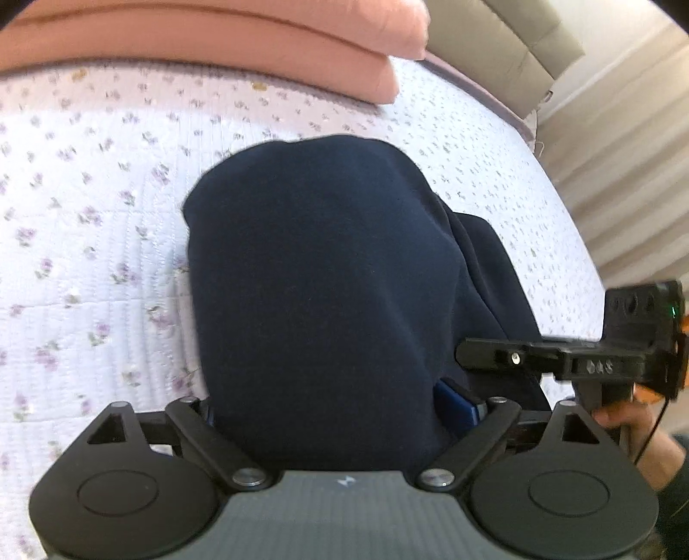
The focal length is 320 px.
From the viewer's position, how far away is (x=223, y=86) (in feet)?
0.97

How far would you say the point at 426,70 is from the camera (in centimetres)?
81.4

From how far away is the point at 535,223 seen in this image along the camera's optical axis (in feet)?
2.19

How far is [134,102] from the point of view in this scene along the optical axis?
0.22 meters

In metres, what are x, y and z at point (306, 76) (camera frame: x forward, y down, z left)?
(0.349, -0.293, 0.048)

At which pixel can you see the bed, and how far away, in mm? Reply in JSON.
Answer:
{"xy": [86, 259], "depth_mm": 162}

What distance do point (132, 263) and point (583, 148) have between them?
6.643ft

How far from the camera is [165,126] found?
9.20 inches

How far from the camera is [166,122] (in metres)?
0.24

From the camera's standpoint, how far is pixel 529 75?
3.164 ft

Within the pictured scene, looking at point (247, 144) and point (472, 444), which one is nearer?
point (472, 444)

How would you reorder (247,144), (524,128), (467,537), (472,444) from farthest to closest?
(524,128) → (247,144) → (472,444) → (467,537)

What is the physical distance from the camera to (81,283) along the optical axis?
0.15 m

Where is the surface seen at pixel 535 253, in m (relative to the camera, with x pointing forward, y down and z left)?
(0.569, -0.091, -0.394)

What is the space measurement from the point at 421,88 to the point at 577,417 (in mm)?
827

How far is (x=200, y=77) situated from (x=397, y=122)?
12.71 inches

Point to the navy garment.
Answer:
(327, 276)

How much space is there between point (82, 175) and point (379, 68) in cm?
40.1

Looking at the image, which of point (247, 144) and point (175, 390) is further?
point (247, 144)
